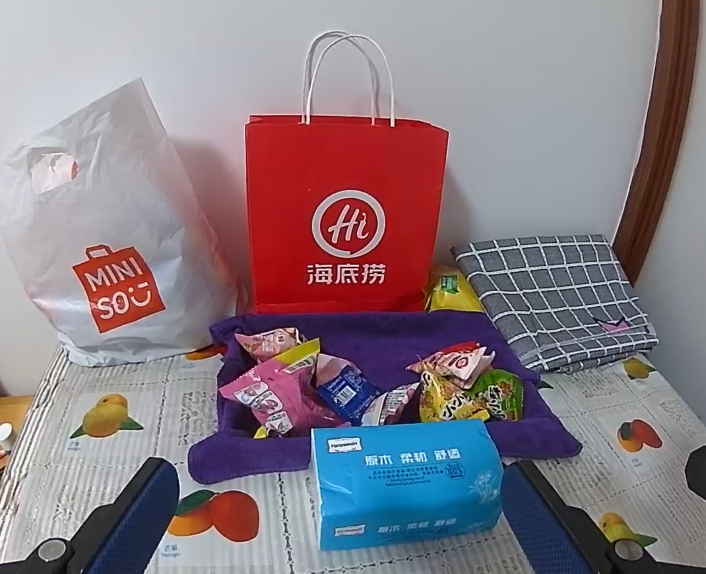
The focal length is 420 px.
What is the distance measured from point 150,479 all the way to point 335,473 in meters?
0.228

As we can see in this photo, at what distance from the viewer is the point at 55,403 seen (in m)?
0.379

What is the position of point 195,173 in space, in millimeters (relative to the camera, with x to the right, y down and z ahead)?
(-203, -154, 505)

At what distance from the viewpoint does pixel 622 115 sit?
1.899 feet

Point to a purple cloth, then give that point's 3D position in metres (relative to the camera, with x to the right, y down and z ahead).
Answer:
[246, 459], at (-0.093, 0.150, 0.332)

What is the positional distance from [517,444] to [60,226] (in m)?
0.514

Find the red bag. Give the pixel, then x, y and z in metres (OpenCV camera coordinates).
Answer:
[344, 217], at (-0.009, -0.080, 0.468)

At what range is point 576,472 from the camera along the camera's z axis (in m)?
0.357

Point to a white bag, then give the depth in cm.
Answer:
[105,257], 38.5 cm

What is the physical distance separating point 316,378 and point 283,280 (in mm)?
136

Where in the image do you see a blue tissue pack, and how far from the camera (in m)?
[405,486], 0.278 m

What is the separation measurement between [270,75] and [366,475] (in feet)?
1.507

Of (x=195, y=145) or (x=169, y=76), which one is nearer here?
(x=169, y=76)

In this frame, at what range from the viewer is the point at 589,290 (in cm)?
61.9

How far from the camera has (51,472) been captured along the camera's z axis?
0.985 feet

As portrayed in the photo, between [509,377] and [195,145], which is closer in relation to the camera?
[509,377]

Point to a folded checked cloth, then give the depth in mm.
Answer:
[556, 298], 592 mm

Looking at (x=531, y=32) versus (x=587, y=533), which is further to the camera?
(x=531, y=32)

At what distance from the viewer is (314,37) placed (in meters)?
0.450

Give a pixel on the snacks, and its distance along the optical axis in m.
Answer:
[346,394], 0.397 m

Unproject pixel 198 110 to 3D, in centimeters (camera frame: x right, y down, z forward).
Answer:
(-19.0, -22.8, 46.5)

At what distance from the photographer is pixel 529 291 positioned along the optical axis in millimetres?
586

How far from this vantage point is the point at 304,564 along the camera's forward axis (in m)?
0.266
